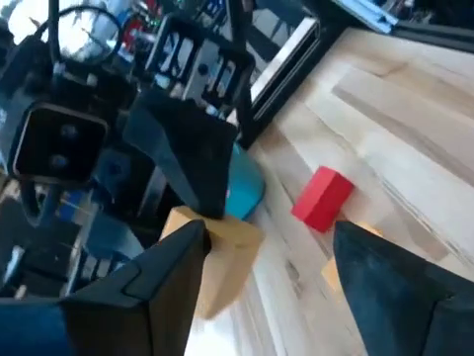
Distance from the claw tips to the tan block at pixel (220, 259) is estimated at 2.1 centimeters.
